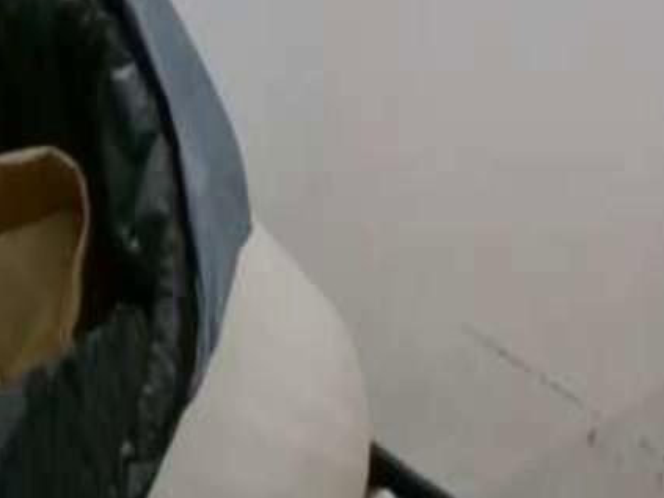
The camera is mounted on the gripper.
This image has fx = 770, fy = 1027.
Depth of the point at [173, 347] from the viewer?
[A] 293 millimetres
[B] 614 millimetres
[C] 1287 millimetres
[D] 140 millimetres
[A]
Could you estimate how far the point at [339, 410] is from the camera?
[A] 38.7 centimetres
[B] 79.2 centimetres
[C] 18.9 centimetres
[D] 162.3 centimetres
[A]
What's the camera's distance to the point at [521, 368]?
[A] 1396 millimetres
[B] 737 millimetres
[B]
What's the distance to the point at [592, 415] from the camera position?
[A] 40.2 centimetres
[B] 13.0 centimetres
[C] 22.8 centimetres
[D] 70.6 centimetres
[D]
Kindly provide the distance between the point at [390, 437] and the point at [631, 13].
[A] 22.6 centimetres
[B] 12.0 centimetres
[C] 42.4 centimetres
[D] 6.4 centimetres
[C]
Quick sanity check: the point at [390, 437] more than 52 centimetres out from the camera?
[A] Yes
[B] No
[A]
